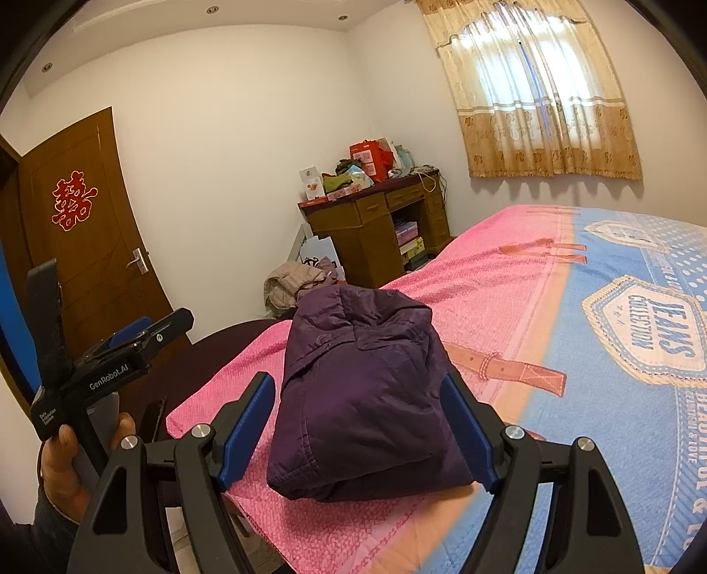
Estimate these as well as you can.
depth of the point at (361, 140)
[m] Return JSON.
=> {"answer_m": 2.115}
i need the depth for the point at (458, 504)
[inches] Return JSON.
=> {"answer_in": 7.7}
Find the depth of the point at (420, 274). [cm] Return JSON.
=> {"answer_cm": 67.7}
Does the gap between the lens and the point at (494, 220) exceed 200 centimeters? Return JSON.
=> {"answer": false}
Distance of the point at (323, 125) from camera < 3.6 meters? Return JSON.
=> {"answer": true}
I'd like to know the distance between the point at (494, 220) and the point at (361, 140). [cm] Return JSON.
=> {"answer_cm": 168.7}
